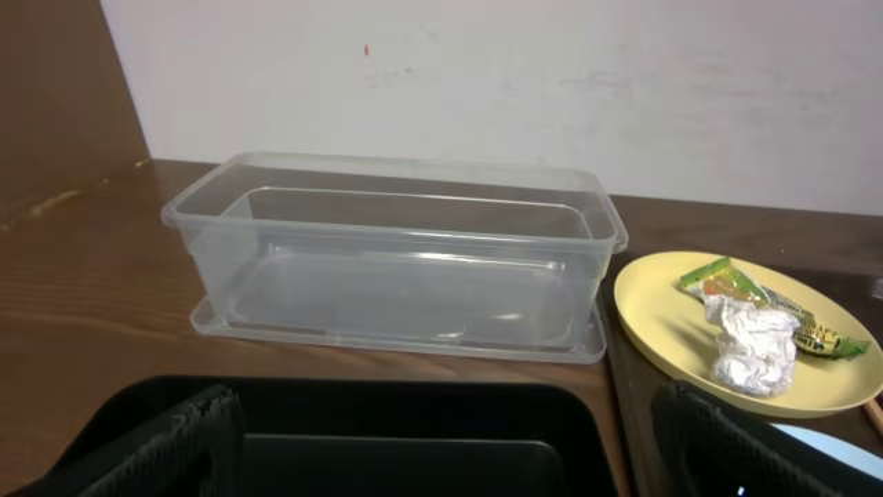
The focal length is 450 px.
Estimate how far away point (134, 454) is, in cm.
6.6
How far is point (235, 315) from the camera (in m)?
0.360
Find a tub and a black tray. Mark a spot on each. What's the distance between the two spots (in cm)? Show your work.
Tub: pixel (400, 249), depth ≈ 31.0 cm
Black tray: pixel (413, 413), depth ≈ 26.7 cm
Gap across the image ≈ 9.8 cm
Depth gap = 31.0 - 26.7 = 4.3 cm
Distance = √(gap across the image² + depth gap²) = √(9.8² + 4.3²) = 10.7 cm
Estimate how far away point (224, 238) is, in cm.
30.6
